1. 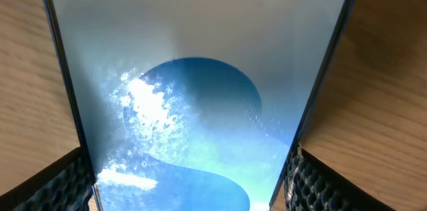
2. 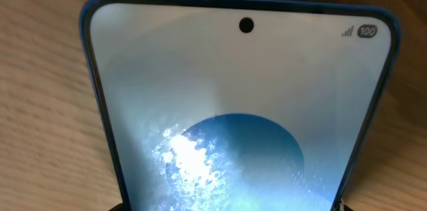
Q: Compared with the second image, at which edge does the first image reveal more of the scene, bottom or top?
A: Bottom.
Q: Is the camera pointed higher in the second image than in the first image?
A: Yes.
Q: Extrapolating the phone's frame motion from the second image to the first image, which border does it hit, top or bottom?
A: Top.
